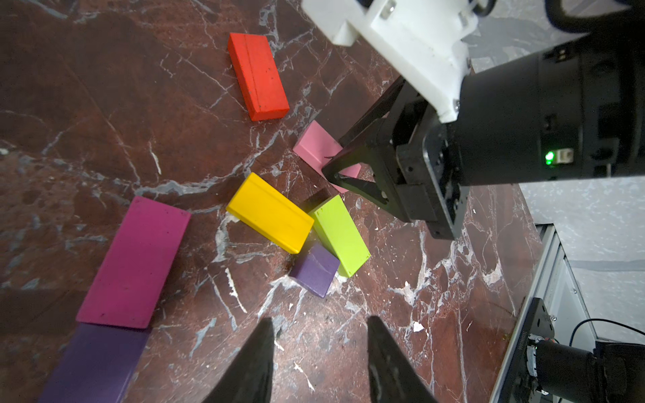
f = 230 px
| lateral correction for the pink block located at x=122, y=297 (millimetres; positive means left) | 100 |
| remaining stroke from fingertips to the yellow bar located at x=258, y=205 (millimetres) | 78 |
| Up/down to aim the jaws at the yellow bar located at x=258, y=205 (camera frame) | up |
| jaws-to-purple block located at x=92, y=372 translation (millimetres; count left and down and forward as positive) | (105, 25, -3) |
